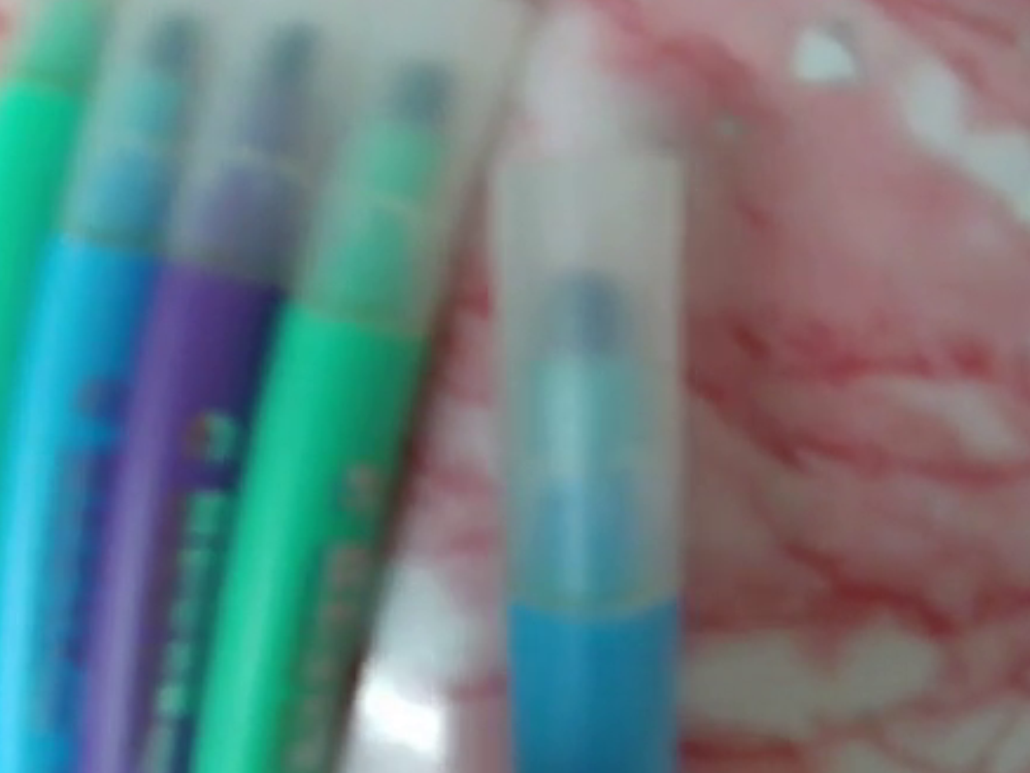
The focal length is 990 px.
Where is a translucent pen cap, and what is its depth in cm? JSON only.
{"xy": [588, 225], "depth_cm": 7.6}
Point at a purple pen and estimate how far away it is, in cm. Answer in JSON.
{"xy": [267, 140], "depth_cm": 9.6}
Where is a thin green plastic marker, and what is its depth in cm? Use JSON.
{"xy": [38, 100], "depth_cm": 9.3}
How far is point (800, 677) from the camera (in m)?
0.103
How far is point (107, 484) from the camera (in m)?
0.097
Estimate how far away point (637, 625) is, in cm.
7.7
